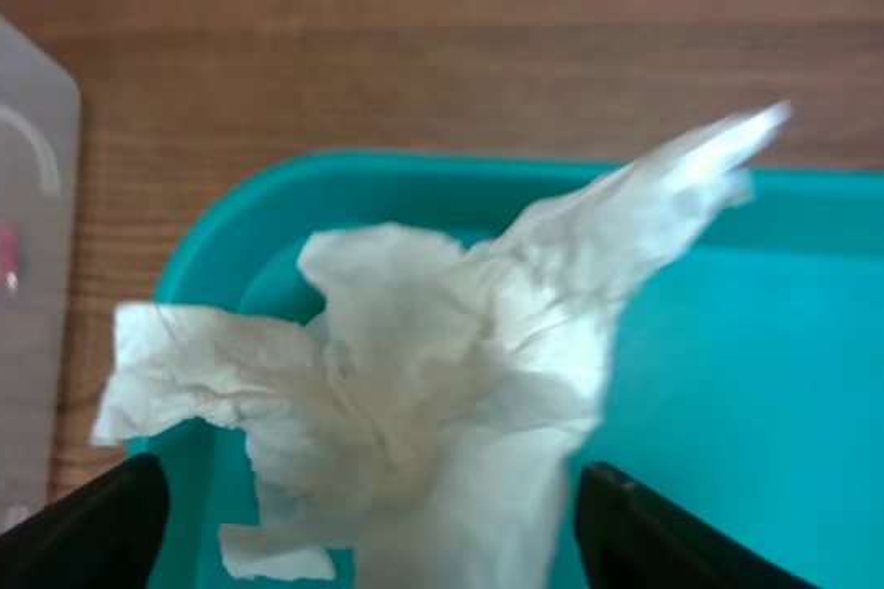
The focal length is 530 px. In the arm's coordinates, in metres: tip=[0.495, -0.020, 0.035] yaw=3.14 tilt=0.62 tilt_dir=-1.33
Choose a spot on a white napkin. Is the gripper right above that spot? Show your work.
White napkin: at (413, 408)
Where the gripper would land: (379, 470)
Gap right in the picture ≈ 0.007 m
Gap up in the picture ≈ 0.013 m
Picture right, in the arm's axes = (cos(yaw), sin(yaw)) = (cos(3.14), sin(3.14)) = (-1.000, 0.002)
Picture up, in the arm's axes = (-sin(yaw), cos(yaw)) = (-0.002, -1.000)
Move = gap right × picture right + gap up × picture up = 0.007 × (-1.000, 0.002) + 0.013 × (-0.002, -1.000) = (-0.007, -0.013) m
Target = tip + move = (0.495, -0.020) + (-0.007, -0.013) = (0.488, -0.033) m
Length of the move = √((-0.007)² + (-0.013)²) = 0.015 m
Lined up (within 0.02 m)? 0.015 < 0.02, so yes
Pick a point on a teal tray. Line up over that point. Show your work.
Teal tray: at (748, 426)
Where the gripper would land: (379, 470)
Gap right in the picture ≈ 0.081 m
Gap up in the picture ≈ 0.008 m
Picture right, in the arm's axes = (cos(yaw), sin(yaw)) = (cos(3.14), sin(3.14)) = (-1.000, 0.002)
Picture up, in the arm's axes = (-sin(yaw), cos(yaw)) = (-0.002, -1.000)
Move = gap right × picture right + gap up × picture up = 0.081 × (-1.000, 0.002) + 0.008 × (-0.002, -1.000) = (-0.081, -0.008) m
Target = tip + move = (0.495, -0.020) + (-0.081, -0.008) = (0.414, -0.028) m
Length of the move = √((-0.081)² + (-0.008)²) = 0.081 m
Lined up already (within 0.02 m)? 0.081 ≥ 0.02, so no
